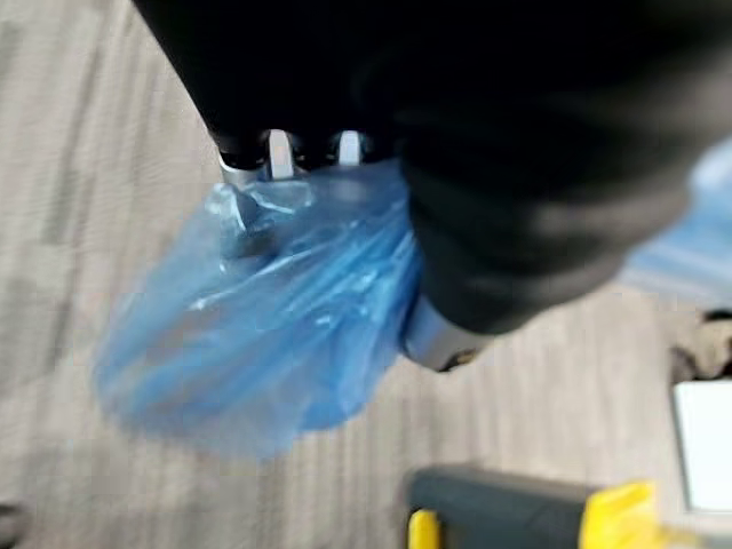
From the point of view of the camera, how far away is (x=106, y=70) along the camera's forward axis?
1.802 ft

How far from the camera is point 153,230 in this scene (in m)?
0.548

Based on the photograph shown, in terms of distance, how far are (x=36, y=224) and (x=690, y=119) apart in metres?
0.642

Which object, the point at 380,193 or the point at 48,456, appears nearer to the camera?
the point at 380,193

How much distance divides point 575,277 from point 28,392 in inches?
23.47

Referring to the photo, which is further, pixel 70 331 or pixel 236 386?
pixel 70 331

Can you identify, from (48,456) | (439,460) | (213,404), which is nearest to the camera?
(213,404)

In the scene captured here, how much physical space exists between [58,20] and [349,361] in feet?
2.493

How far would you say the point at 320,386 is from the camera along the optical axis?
99 mm

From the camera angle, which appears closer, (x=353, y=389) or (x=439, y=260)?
(x=439, y=260)

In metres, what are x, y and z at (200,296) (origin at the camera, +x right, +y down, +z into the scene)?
(-0.052, 0.000, 0.108)

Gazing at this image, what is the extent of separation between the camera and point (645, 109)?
4.2 cm

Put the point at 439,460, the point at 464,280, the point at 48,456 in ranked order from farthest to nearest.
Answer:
the point at 439,460 → the point at 48,456 → the point at 464,280

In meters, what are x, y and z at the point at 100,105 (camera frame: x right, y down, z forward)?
(-0.410, -0.286, 0.536)

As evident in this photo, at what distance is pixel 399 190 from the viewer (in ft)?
0.333

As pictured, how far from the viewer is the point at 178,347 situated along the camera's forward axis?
10.1 cm

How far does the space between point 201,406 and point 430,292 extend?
0.069 metres

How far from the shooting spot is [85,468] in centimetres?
44.9

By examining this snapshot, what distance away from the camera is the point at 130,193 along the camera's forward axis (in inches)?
21.21

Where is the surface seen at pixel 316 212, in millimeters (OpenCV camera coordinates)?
(-18, -26, 112)

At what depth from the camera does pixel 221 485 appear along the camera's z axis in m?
0.539

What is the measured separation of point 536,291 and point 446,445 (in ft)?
2.894

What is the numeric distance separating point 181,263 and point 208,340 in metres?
0.033
